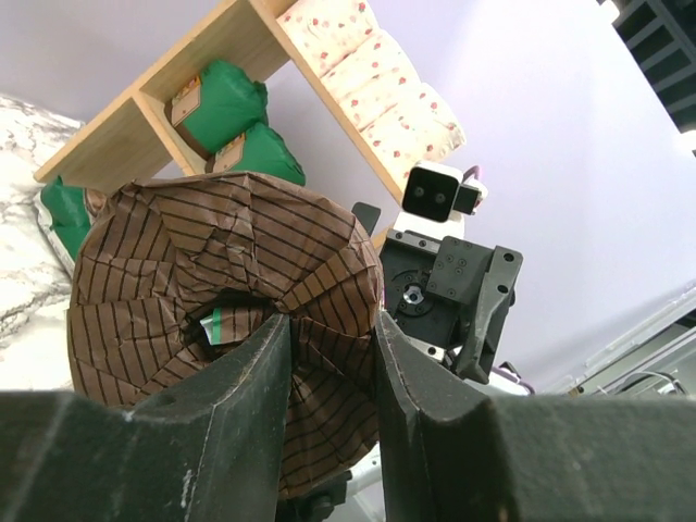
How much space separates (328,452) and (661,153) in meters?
0.980

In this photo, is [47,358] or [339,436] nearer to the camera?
[339,436]

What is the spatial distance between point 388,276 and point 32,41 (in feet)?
2.346

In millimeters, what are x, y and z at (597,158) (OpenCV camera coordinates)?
(495, -217, 847)

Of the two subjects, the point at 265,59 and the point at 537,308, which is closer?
the point at 265,59

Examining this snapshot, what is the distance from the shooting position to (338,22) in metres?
0.601

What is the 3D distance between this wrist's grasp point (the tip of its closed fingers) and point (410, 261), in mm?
207

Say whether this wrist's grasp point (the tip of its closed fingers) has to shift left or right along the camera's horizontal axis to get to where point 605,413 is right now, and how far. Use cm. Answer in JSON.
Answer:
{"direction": "right", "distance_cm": 2.6}

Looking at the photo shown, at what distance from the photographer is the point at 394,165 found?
1.941 ft

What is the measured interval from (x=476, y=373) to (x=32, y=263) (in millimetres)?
558

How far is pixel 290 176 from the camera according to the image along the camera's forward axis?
2.005 feet

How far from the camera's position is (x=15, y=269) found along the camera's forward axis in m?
0.507

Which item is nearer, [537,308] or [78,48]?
[78,48]

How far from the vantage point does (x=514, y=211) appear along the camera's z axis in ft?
2.872

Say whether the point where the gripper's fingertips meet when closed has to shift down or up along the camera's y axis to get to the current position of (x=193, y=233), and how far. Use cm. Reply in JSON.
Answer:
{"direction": "up", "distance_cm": 2.9}

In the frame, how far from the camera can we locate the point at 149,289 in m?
0.134

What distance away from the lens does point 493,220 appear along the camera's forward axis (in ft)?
2.893

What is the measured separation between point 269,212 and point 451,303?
0.221m

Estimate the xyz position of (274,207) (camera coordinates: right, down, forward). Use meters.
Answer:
(-0.024, -0.018, 0.133)

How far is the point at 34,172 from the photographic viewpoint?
2.110ft

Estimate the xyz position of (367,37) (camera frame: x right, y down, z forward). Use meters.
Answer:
(0.024, -0.333, 0.615)

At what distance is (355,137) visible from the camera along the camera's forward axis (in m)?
0.550

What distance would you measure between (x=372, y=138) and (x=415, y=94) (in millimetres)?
84

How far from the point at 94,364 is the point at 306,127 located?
79.9 cm

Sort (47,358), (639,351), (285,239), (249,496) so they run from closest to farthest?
(249,496), (285,239), (47,358), (639,351)

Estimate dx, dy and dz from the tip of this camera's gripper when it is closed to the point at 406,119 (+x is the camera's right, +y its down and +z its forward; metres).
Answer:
(0.082, -0.220, 0.433)

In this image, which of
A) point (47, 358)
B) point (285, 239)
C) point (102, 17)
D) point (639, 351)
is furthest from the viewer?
point (639, 351)
